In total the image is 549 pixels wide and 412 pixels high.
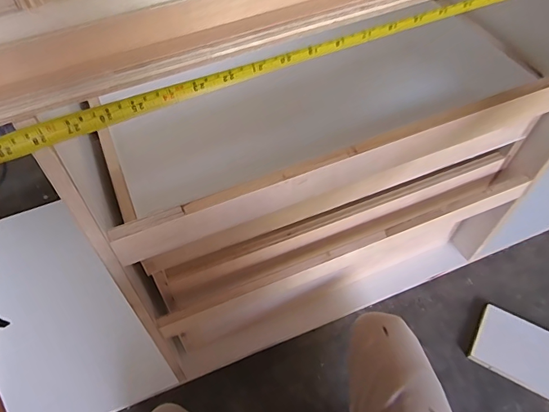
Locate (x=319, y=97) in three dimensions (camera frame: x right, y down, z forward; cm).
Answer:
(8.6, -21.1, 84.7)

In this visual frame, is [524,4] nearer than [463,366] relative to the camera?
Yes

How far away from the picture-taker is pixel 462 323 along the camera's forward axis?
97.4 cm

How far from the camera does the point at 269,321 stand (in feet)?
3.102

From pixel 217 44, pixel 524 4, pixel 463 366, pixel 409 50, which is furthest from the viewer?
pixel 463 366

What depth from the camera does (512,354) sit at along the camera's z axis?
938mm

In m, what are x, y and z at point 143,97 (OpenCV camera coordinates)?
(-0.101, -0.084, 0.322)

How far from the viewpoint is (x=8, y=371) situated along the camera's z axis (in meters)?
0.759

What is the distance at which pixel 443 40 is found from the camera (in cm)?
76.1

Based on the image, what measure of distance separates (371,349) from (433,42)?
538 mm

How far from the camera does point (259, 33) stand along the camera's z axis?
0.326 m

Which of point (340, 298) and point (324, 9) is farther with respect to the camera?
point (340, 298)

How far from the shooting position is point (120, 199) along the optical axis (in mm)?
538

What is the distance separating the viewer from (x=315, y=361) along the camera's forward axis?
0.934 meters

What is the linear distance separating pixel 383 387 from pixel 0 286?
0.709 m

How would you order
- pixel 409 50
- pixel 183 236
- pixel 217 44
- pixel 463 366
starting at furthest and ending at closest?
pixel 463 366
pixel 409 50
pixel 183 236
pixel 217 44

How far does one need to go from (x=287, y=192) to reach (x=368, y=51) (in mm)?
436

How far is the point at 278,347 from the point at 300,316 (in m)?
0.086

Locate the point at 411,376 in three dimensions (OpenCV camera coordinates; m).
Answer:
(0.215, 0.270, 0.676)

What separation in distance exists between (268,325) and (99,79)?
0.752 meters

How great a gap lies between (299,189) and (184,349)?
0.513m

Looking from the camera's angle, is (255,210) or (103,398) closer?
(255,210)

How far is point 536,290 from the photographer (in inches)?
40.46
